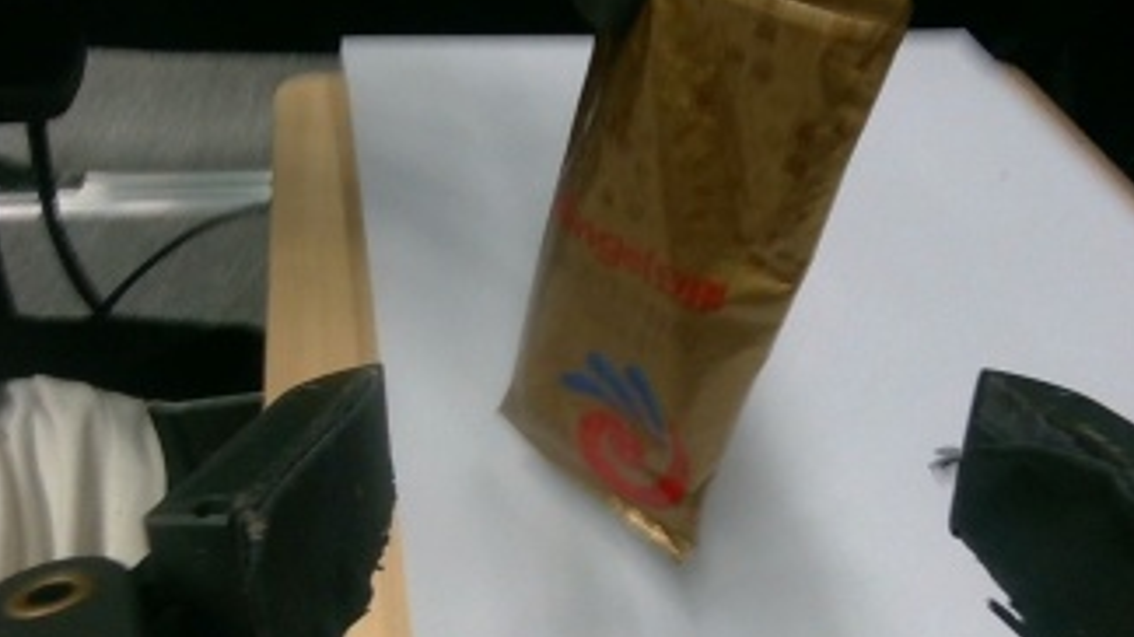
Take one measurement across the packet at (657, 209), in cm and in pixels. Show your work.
Physical size: about 7.5 cm
Endpoints: (563, 171), (802, 270)
Size in pixels = sqrt((802 - 563)^2 + (270 - 171)^2) = 259 px
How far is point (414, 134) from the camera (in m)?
0.464
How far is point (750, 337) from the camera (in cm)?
21.4
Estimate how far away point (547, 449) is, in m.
0.296
